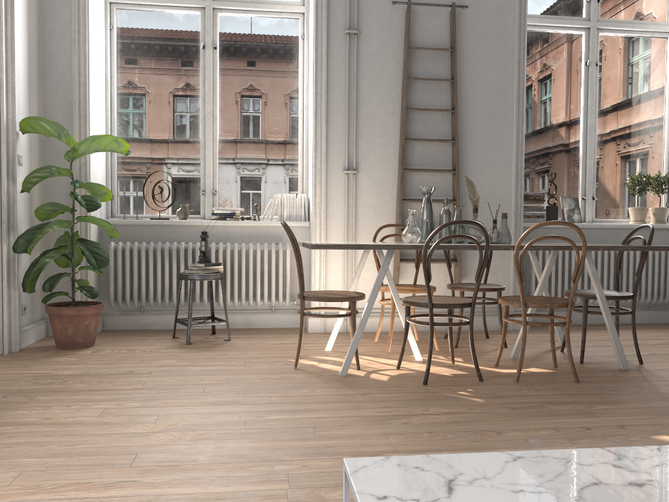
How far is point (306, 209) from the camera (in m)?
5.196
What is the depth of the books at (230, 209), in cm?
512.6
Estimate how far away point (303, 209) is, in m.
5.202
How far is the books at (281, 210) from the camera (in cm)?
519.2
